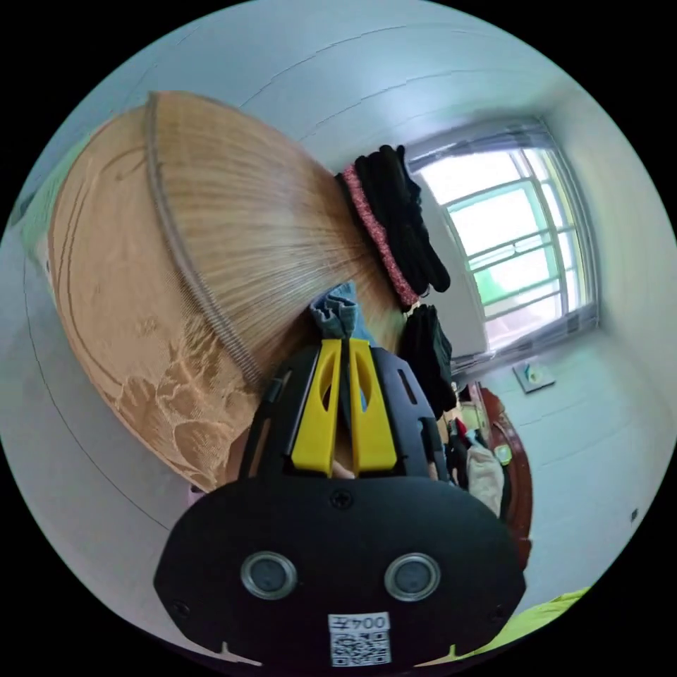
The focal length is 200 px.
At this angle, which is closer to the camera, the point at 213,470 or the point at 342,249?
the point at 213,470

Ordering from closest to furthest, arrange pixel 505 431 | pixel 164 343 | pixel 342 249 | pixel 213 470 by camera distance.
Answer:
pixel 164 343 < pixel 213 470 < pixel 342 249 < pixel 505 431

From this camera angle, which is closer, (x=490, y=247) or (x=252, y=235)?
(x=252, y=235)

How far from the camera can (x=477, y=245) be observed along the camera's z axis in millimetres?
2343

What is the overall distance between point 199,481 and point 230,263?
344 mm

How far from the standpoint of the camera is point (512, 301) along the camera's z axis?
2560 mm

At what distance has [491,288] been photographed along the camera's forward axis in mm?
2590

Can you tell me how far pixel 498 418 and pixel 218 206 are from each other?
3.353 meters

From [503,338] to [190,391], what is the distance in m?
4.126

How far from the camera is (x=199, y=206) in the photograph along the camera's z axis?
0.189m

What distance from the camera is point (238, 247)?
0.242m

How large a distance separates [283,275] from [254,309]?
0.326 ft

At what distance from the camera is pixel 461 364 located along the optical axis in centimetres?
310.7

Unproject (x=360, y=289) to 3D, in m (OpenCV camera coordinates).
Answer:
(0.062, -0.173, 0.603)

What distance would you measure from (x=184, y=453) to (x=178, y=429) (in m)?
0.051

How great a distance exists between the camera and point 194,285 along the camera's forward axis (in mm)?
179

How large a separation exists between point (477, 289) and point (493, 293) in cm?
35.3

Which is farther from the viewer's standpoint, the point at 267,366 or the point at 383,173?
the point at 383,173

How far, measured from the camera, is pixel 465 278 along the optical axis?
2.575 metres

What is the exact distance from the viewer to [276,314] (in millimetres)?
277

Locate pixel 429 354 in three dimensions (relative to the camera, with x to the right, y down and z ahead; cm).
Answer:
(32.0, 3.3, 68.0)

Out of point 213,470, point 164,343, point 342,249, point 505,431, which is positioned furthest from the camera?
point 505,431

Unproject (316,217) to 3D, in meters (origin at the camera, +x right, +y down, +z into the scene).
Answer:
(-0.068, -0.364, 0.499)
